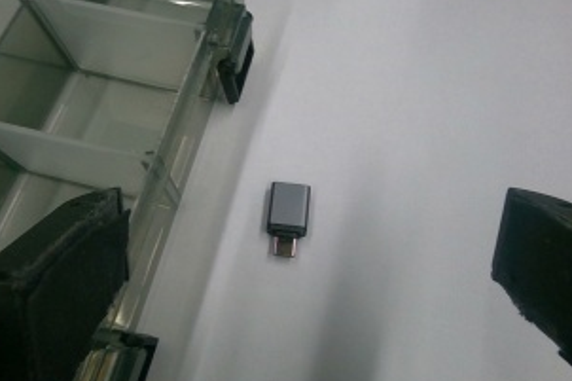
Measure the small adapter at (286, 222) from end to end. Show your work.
True size ≈ 2.6 cm
Endpoints: (284, 256), (290, 185)
Size in pixels = sqrt((290 - 284)^2 + (256 - 185)^2) = 71 px
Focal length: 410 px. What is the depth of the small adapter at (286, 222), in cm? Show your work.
Depth = focal length * true size / size in pixels = 410 * 2.6 / 71 = 15.0 cm
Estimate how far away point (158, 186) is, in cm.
12.1
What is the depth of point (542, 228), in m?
0.078
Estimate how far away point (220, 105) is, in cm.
17.4
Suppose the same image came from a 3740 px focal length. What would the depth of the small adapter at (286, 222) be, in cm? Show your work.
Depth = focal length * true size / size in pixels = 3740 * 2.6 / 71 = 137.0 cm
